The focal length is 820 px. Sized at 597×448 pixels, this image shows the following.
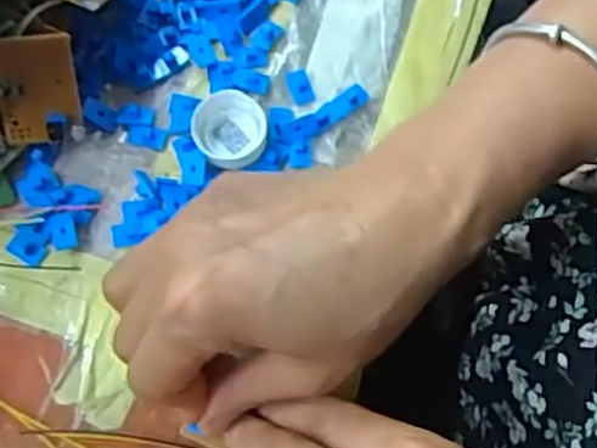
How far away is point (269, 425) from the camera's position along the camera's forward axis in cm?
29.0

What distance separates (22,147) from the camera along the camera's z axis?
1.150 feet

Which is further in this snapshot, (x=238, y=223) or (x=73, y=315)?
(x=73, y=315)

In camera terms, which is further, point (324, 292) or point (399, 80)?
point (399, 80)

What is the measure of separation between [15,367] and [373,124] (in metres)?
0.180

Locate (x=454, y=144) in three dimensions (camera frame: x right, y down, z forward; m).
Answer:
(0.049, -0.025, 0.259)

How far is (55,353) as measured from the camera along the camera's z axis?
33.0cm

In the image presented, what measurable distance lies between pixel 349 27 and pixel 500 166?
0.147 m

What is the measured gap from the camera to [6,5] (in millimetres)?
345

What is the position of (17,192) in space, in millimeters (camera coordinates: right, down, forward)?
(-119, -13, 350)

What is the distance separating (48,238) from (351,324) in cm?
15.6

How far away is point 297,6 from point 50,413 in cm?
20.6

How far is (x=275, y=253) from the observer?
250 millimetres

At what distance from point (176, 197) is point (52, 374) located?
8.6 cm

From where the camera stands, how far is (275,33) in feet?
1.215

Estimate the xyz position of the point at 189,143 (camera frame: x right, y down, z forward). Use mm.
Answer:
(-46, -34, 348)

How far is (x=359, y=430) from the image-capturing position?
0.264m

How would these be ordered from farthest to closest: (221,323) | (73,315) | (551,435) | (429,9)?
(429,9), (73,315), (551,435), (221,323)

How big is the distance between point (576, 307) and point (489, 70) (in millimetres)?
98

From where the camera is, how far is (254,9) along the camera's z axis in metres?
0.373

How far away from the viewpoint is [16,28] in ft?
1.092

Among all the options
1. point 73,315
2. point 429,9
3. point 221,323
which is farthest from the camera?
point 429,9

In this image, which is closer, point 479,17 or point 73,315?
point 73,315
